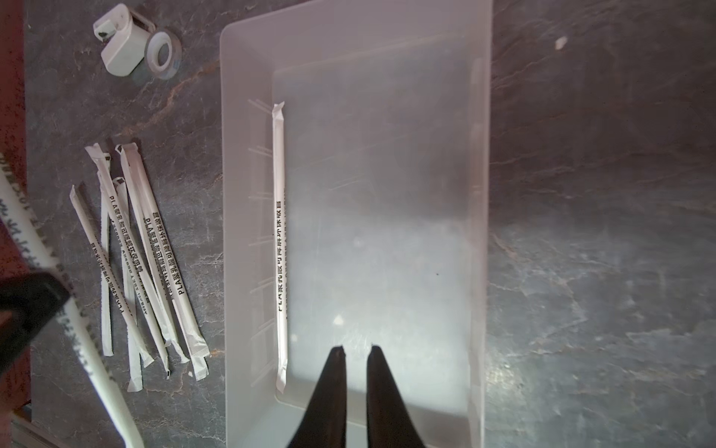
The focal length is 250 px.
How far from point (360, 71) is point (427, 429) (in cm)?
26.4

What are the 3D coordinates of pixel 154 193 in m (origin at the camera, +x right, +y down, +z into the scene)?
(-0.230, -0.029, 0.290)

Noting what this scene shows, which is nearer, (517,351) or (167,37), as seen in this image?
(517,351)

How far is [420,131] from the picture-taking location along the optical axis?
7.37 inches

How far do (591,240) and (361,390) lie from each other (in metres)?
0.192

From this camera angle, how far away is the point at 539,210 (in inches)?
6.52

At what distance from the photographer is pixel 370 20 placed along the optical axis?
0.165 meters

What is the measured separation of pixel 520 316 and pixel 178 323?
0.332 m

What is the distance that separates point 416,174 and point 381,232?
0.159 feet

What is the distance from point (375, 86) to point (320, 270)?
0.480 ft

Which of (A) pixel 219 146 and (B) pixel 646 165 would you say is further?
(A) pixel 219 146

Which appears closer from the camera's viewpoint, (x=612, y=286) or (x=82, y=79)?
(x=612, y=286)

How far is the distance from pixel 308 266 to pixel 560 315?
18.4 cm

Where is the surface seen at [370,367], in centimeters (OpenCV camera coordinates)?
(0.6, 4.5, 8.2)

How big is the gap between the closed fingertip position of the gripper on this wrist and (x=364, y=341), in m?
0.117

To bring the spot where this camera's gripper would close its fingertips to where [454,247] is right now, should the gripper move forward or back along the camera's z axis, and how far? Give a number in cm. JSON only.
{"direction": "forward", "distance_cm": 8.7}

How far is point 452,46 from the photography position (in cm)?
17.9

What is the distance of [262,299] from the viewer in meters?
0.219

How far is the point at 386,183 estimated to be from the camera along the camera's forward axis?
19.6 centimetres

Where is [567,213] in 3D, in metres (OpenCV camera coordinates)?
(0.137, -0.004, 0.161)

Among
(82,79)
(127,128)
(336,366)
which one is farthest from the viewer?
(82,79)

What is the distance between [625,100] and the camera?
5.91 inches

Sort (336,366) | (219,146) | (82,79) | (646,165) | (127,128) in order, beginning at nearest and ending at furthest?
(336,366), (646,165), (219,146), (127,128), (82,79)

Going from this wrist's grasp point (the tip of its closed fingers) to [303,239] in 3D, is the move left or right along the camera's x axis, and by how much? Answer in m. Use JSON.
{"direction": "left", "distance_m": 0.044}

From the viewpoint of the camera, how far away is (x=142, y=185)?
0.940 ft

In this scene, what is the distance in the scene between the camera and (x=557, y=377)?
16.5cm

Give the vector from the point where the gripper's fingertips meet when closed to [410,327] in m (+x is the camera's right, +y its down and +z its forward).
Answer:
(0.044, 0.026, 0.098)
